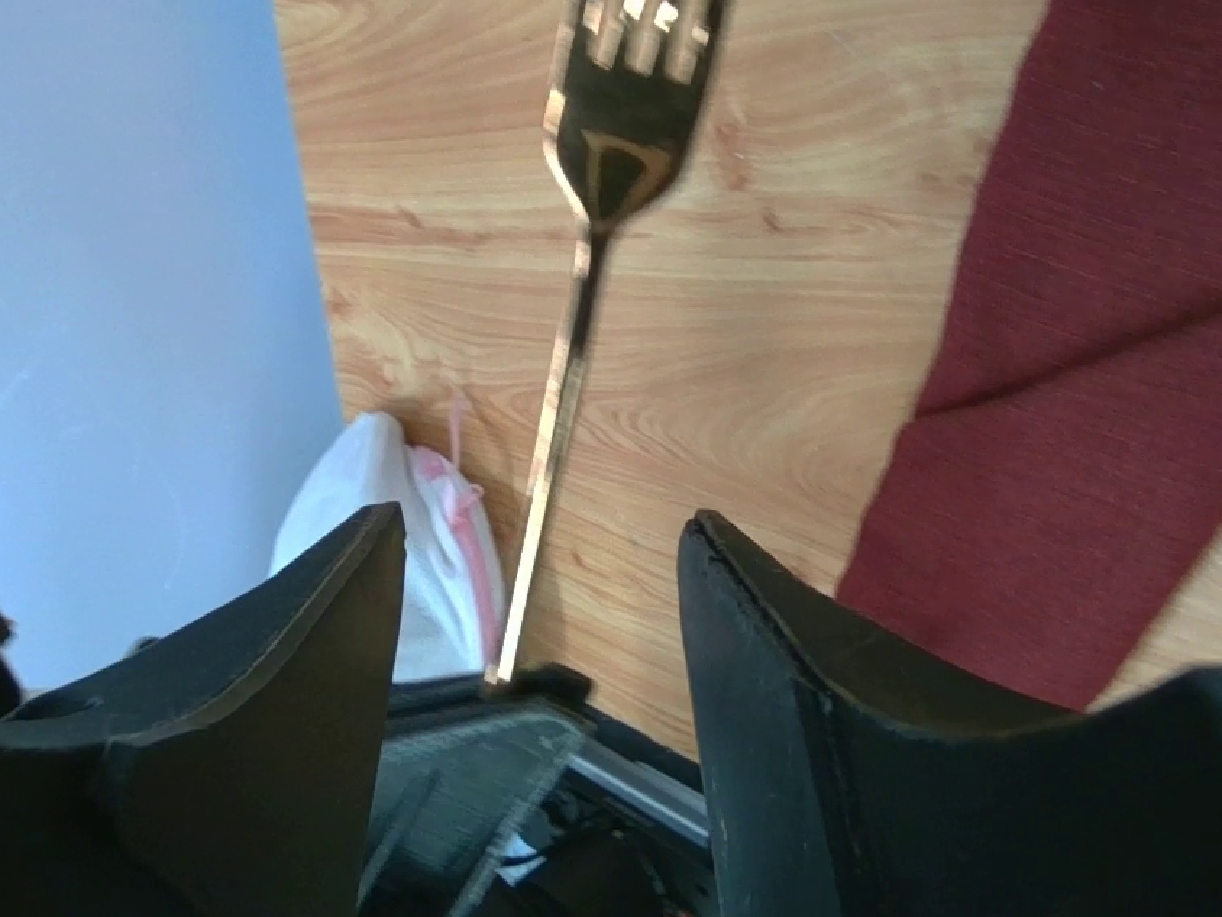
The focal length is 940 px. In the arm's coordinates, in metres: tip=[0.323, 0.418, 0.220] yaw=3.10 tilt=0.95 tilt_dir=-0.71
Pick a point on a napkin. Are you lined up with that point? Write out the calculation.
Napkin: pixel (1190, 274)
Going straight down, the gripper lands at: (1013, 332)
Offset right in the image ≈ 0.038 m
Offset up in the image ≈ 0.021 m
Image right, in the arm's axes = (cos(yaw), sin(yaw)) = (cos(3.10), sin(3.10)) = (-0.999, 0.042)
Image up, in the arm's axes = (-sin(yaw), cos(yaw)) = (-0.042, -0.999)
Move = offset right · image right + offset up · image up = 0.038 · (-0.999, 0.042) + 0.021 · (-0.042, -0.999) = (-0.039, -0.019) m
Goal = tip + move = (0.323, 0.418) + (-0.039, -0.019) = (0.284, 0.399) m
Length of the move = √((-0.039)² + (-0.019)²) = 0.043 m
Lined up (within 0.02 m)? 0.043 ≥ 0.02, so no
